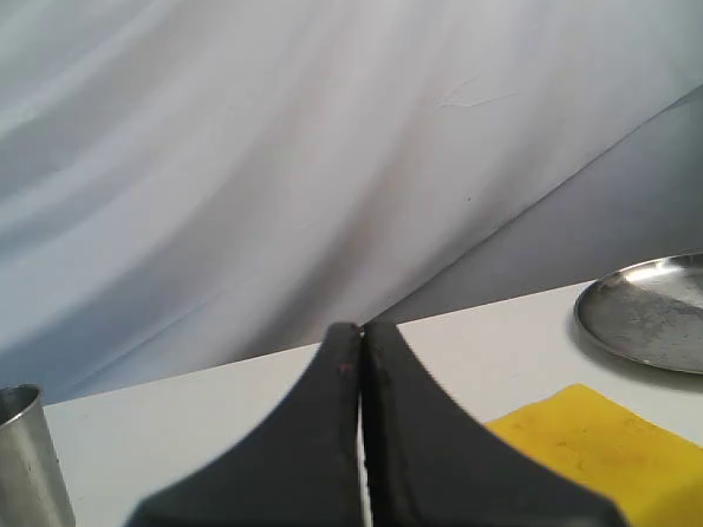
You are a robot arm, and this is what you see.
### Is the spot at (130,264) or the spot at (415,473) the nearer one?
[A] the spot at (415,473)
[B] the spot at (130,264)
A

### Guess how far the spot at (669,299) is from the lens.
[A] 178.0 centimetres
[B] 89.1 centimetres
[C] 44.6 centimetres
C

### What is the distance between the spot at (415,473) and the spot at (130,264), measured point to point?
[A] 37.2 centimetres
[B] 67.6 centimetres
B

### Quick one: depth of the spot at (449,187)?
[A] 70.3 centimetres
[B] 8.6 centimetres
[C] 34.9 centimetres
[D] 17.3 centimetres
A

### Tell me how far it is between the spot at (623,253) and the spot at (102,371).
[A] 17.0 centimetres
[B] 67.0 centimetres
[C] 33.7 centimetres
B

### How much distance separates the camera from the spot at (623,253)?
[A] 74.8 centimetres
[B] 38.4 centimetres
A

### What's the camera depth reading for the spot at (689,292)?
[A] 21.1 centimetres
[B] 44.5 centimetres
B

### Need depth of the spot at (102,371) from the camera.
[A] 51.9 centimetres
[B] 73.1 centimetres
B

